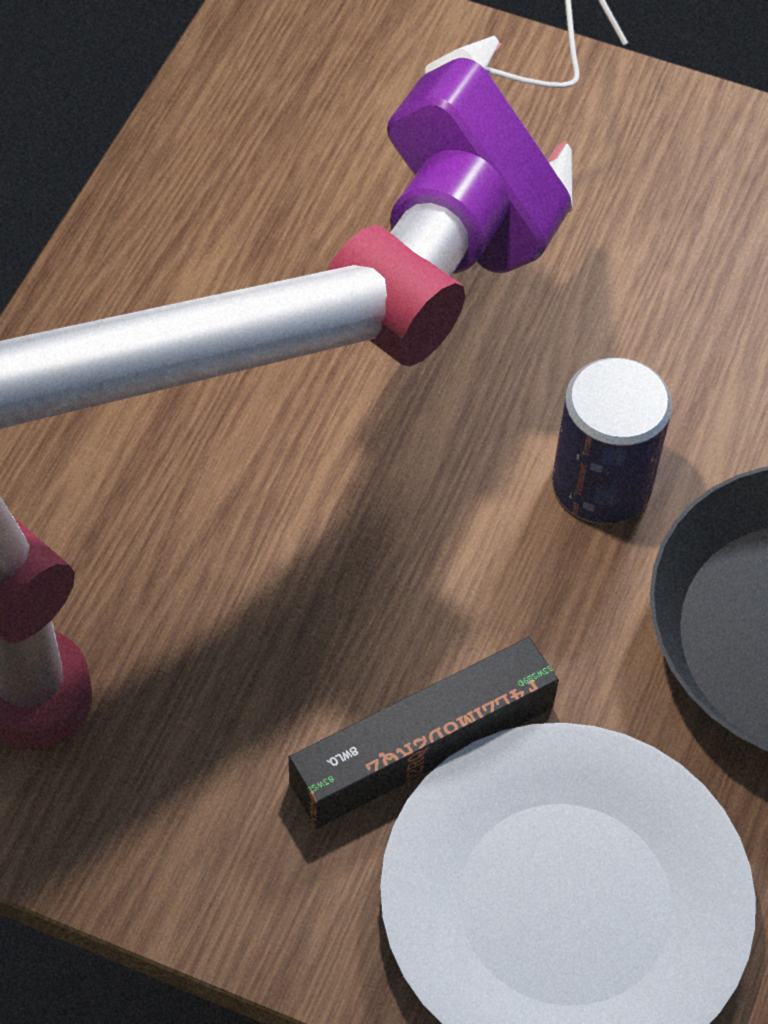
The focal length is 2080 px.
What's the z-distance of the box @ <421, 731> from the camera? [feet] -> I'd estimate 4.5 feet.
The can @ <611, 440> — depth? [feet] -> Roughly 4.7 feet.
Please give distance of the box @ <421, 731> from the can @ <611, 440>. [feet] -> They're about 0.8 feet apart.
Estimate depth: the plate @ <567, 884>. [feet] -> Approximately 4.5 feet.
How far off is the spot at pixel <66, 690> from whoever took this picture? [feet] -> Maybe 4.6 feet.
